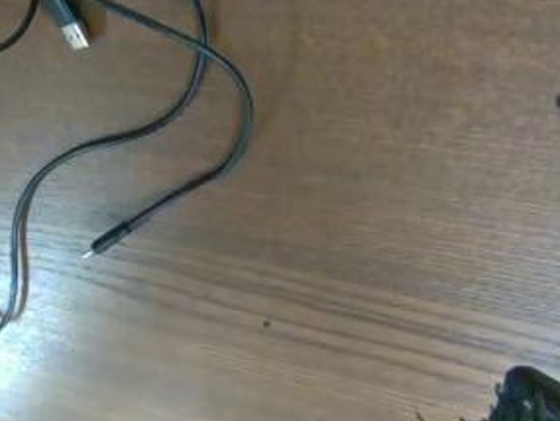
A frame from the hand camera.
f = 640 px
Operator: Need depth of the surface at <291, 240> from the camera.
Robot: about 30.0 cm
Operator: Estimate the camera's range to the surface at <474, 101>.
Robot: about 25.9 cm
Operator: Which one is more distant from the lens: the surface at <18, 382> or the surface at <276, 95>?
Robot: the surface at <18, 382>
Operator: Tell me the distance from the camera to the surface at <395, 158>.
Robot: about 27.4 cm
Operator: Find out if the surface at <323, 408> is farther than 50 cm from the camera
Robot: no
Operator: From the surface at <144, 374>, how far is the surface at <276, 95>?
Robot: about 17.4 cm
